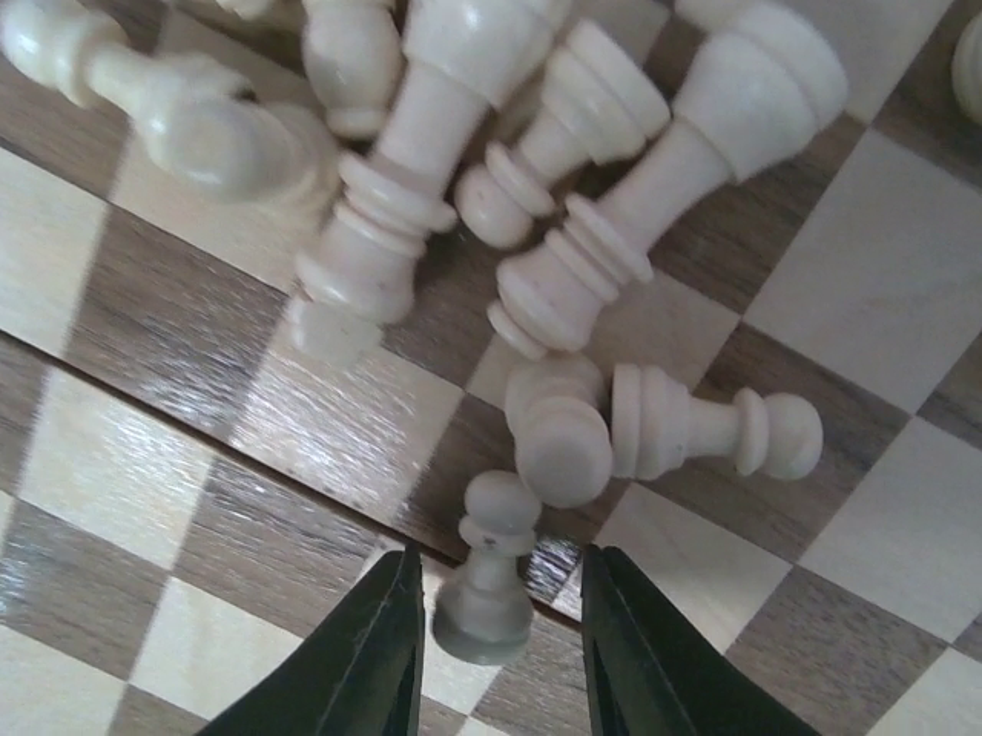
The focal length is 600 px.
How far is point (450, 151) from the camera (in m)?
0.075
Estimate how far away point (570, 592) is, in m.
0.103
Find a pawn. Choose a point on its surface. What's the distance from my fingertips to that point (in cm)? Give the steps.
Where the fingertips would meet: at (502, 578), depth ~ 9.6 cm
Pawn: at (482, 617), depth ~ 9.1 cm
Ahead = object depth - fingertip depth = 9.1 - 9.6 = -0.5 cm
Right of the fingertips ~ -0.3 cm
Down from the fingertips ~ 0.4 cm
Distance = sqrt(ahead**2 + right**2 + down**2) = sqrt((-0.5)**2 + (-0.3)**2 + 0.4**2) = 0.7 cm
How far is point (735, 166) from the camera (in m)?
0.071
